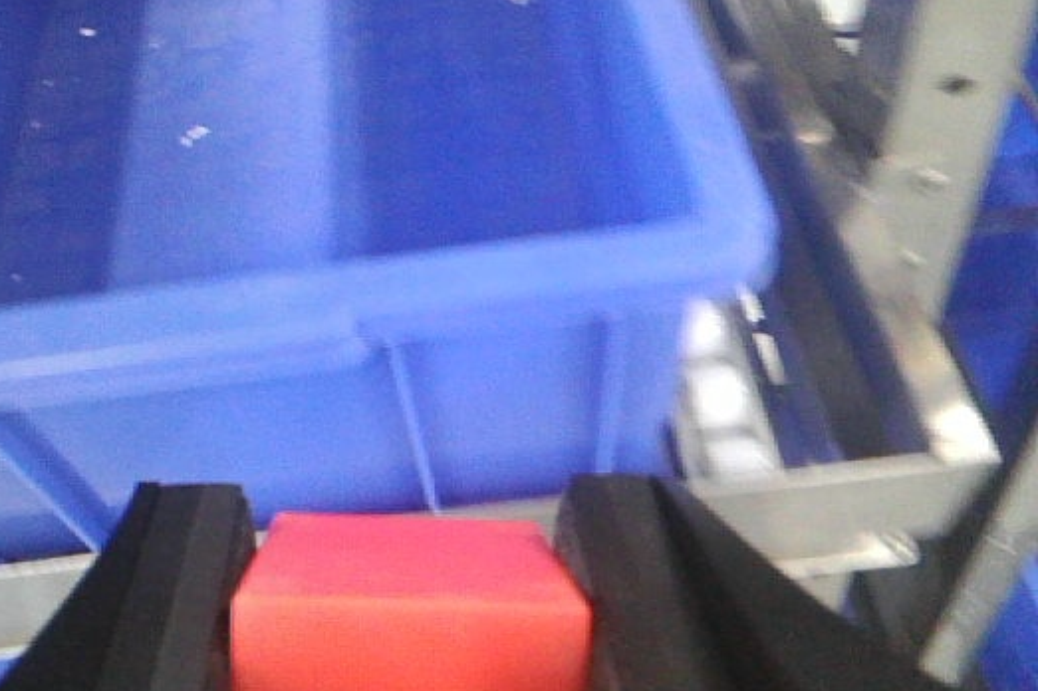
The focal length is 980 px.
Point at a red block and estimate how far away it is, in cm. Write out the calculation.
Location: (407, 652)
Edge pixels: (231, 651), (590, 651)
Apparent size = 590 - 231 = 359 px
Physical size ≈ 3.1 cm
Depth = focal length * physical size / apparent size = 980 * 3.1 / 359 = 8.5 cm
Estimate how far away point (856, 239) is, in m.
0.438
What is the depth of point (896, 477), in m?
0.384
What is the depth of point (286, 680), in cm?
8.2
